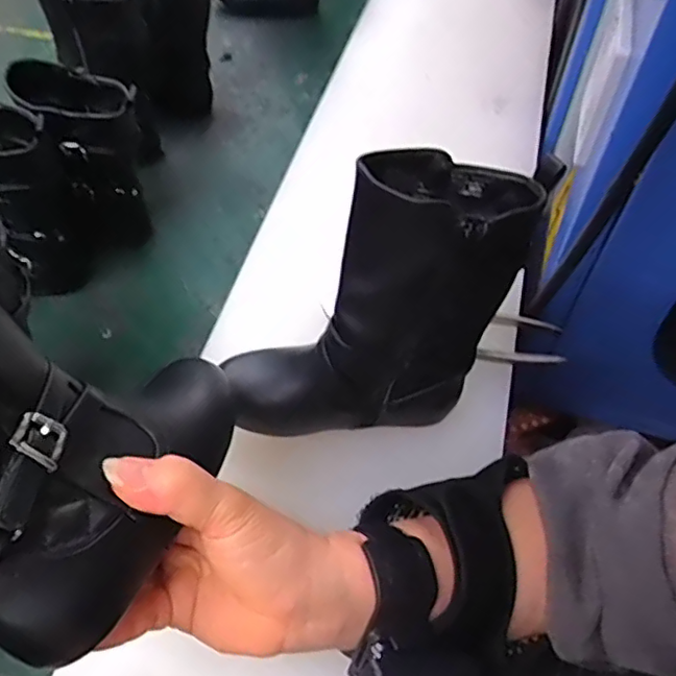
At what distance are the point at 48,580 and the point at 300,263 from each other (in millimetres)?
287

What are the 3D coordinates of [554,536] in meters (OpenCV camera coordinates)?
(0.122, 0.112, 0.344)

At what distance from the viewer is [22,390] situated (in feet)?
0.79

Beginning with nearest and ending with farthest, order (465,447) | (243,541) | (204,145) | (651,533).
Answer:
(243,541)
(651,533)
(465,447)
(204,145)

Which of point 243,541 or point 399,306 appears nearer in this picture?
point 243,541

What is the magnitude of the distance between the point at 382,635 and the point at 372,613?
1.1 centimetres

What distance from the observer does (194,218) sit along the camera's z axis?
2.150 feet

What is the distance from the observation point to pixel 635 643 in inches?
13.12

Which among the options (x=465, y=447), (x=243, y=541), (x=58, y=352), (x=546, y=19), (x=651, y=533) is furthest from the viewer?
(x=546, y=19)

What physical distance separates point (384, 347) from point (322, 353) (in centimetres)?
4.0

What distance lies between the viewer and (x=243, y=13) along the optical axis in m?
0.92

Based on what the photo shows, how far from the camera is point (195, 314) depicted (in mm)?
573

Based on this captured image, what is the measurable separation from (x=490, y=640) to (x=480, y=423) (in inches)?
6.97

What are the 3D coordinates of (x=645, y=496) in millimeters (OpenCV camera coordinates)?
(169, 87, 336)

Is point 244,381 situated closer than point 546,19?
Yes

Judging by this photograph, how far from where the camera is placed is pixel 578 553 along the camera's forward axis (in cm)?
34.8

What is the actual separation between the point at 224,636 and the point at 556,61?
2.177 feet

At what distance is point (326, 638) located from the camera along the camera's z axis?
0.29 m

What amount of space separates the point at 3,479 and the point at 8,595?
1.69 inches

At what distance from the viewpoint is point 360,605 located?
289 millimetres

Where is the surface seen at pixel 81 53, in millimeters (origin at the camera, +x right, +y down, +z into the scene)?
(-252, -280, 602)

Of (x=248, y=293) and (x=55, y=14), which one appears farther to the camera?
(x=55, y=14)

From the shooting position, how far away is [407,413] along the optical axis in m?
0.42
